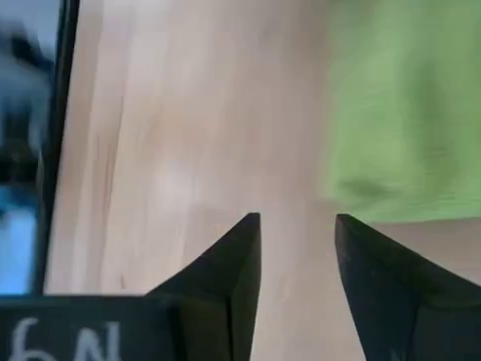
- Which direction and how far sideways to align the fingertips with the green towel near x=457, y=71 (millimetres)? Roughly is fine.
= right: 81
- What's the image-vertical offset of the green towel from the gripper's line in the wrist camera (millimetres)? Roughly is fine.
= up: 50
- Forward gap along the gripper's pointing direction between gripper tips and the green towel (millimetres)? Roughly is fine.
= 65
